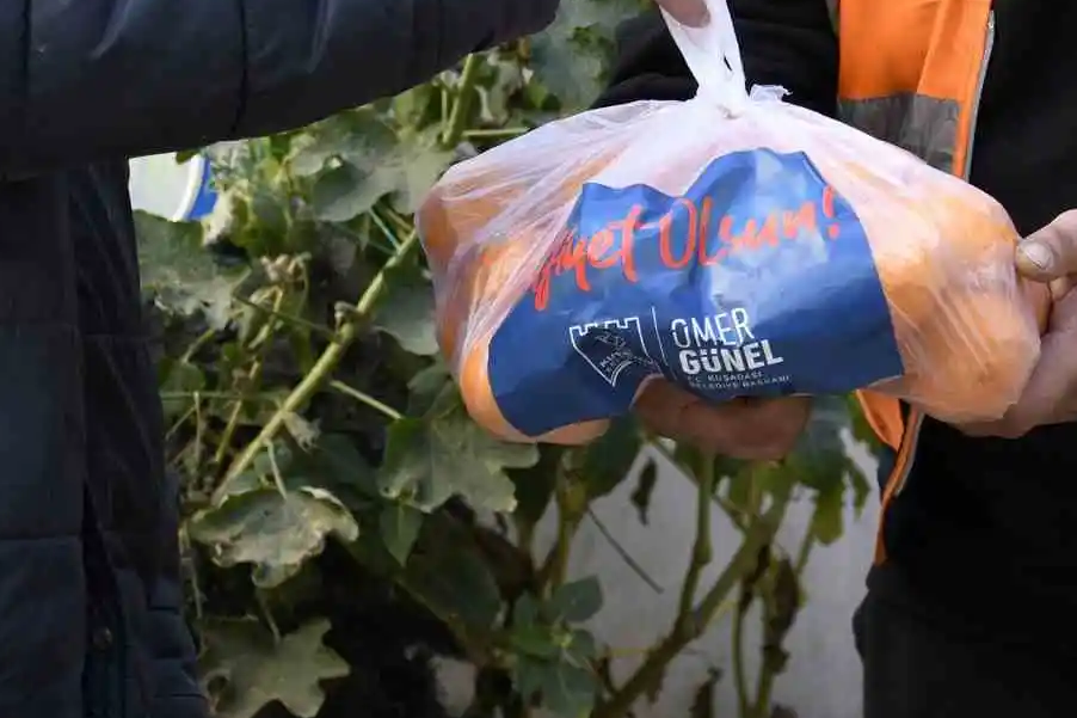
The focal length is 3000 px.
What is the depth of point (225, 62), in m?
1.29
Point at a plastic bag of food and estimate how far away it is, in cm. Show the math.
Pixel: (717, 263)
Edge pixels: (430, 251), (1044, 292)
Size in the image = √((1044 − 430)² + (292 − 251)²) = 615 px
True size ≈ 28.5 cm
Depth = focal length × true size / size in the image = 3000 × 28.5 / 615 = 139.0 cm
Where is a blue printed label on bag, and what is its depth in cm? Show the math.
Pixel: (696, 295)
Edge pixels: (493, 345), (868, 257)
Size in the image = √((868 − 493)² + (345 − 257)²) = 385 px
True size ≈ 17.7 cm
Depth = focal length × true size / size in the image = 3000 × 17.7 / 385 = 137.9 cm
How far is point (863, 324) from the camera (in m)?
1.34
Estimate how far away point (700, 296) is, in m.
1.36
